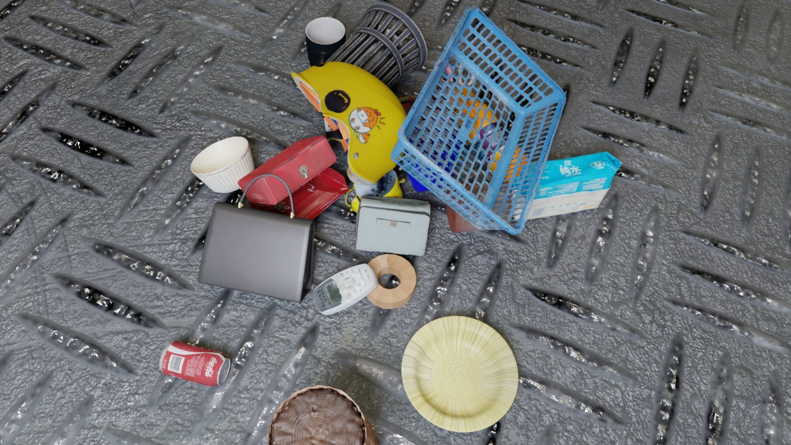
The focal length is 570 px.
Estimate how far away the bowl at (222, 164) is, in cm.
106.6
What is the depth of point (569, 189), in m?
1.028
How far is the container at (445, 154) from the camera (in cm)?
108.5
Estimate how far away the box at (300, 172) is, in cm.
103.0
